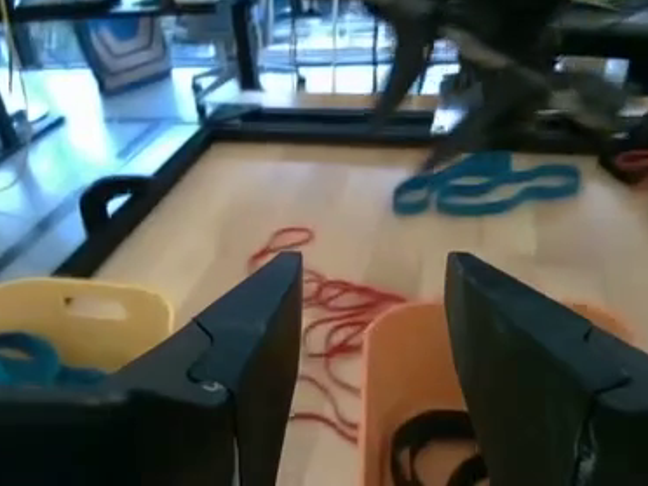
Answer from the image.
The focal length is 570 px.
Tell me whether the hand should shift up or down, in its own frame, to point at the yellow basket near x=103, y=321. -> down
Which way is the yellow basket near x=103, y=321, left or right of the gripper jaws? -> left
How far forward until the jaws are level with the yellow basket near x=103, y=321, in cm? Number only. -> 22.0
